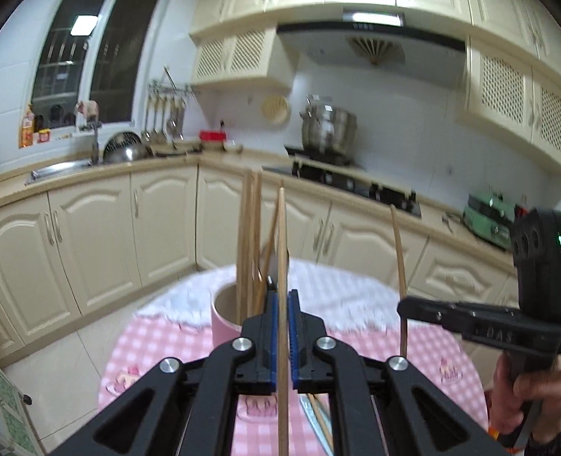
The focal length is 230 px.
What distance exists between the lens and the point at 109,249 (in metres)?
0.915

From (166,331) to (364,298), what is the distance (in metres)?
0.354

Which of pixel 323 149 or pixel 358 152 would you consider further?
pixel 358 152

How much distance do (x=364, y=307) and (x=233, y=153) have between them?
1592mm

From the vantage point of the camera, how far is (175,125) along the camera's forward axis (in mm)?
1561

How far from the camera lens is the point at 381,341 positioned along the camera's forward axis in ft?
1.043

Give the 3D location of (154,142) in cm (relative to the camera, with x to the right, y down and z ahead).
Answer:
(-92.4, -64.2, 145.8)

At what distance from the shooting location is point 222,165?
115.9 centimetres

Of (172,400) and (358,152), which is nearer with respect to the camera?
(172,400)

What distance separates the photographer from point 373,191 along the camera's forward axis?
1.055 meters

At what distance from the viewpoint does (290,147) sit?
1.085 metres

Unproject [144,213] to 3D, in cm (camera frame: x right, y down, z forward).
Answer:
(-69.4, -8.4, 104.9)

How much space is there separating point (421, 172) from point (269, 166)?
2.857 ft

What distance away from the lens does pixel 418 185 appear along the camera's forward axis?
1182mm

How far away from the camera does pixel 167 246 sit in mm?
1254

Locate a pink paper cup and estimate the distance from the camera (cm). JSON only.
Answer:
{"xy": [224, 320], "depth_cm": 18.7}

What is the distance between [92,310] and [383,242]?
143.3cm

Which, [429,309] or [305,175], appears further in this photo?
[305,175]
